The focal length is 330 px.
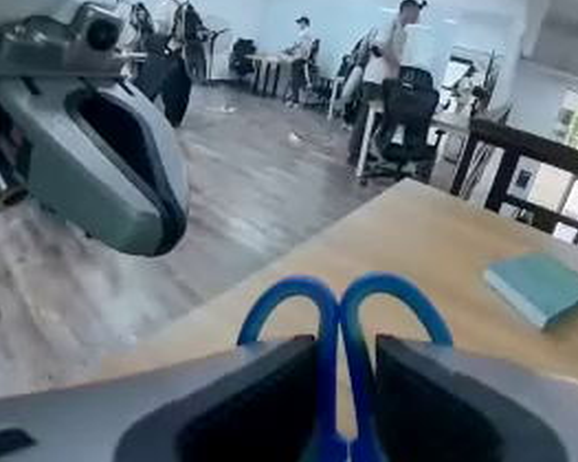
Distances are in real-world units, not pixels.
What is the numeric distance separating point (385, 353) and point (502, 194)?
3.869ft

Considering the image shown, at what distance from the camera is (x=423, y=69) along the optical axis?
2.269 meters

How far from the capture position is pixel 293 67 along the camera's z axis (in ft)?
17.542

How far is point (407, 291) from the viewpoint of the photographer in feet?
0.365

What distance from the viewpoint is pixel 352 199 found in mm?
2800

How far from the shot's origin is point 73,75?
158mm

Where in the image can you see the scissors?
(343, 346)

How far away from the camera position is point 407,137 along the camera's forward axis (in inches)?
101.00

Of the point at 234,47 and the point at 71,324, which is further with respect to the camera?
the point at 234,47

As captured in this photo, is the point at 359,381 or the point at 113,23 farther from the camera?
the point at 113,23

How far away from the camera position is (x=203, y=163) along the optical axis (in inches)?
116.37

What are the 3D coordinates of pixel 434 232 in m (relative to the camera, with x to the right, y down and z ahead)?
(0.360, 0.009, 0.781)

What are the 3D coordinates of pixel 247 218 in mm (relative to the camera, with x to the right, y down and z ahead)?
(-290, -81, 2315)

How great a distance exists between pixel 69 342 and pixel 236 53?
5713mm

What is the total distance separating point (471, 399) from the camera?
0.215 feet

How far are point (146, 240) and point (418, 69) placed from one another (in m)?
2.717

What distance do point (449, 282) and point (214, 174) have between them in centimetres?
246.4

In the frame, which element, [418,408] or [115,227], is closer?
[418,408]
